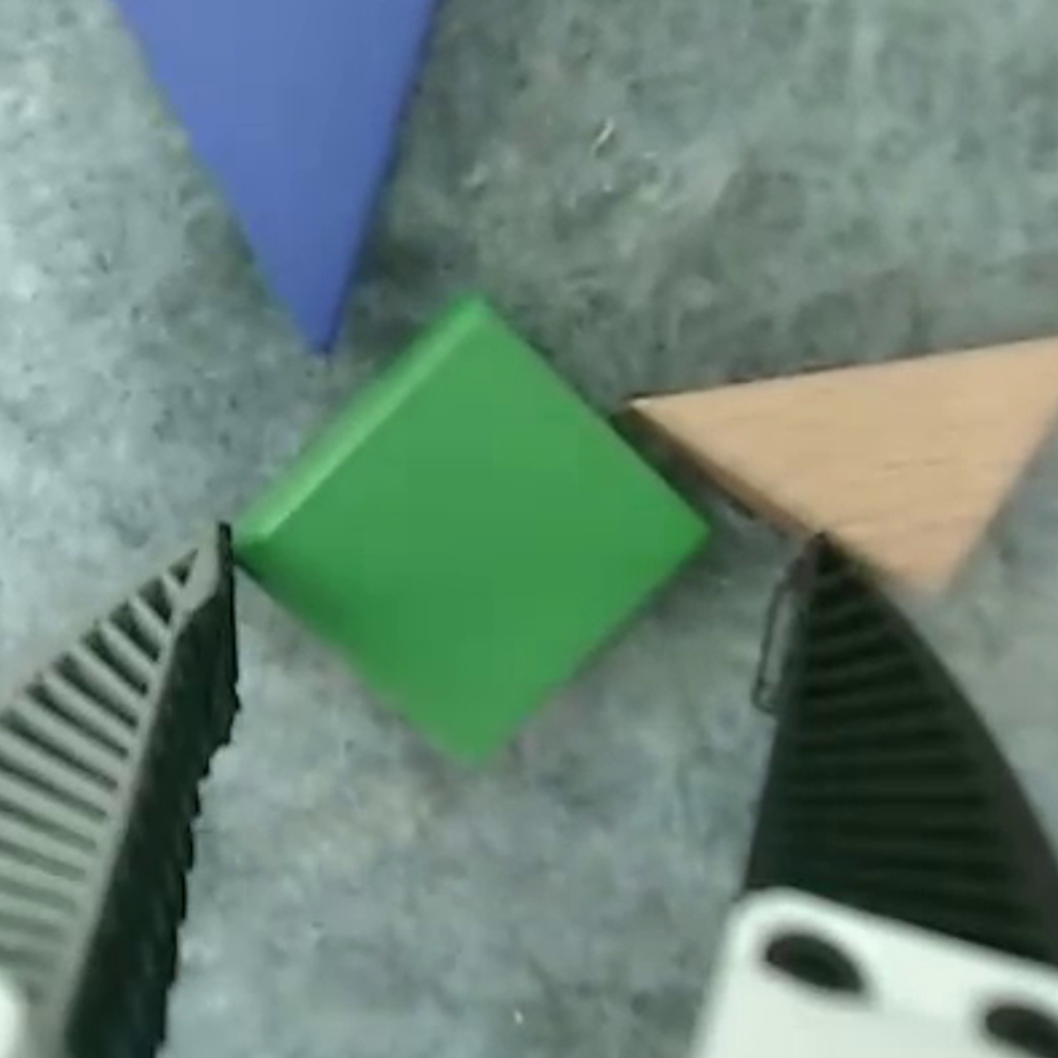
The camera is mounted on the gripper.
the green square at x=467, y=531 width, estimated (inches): 1.3
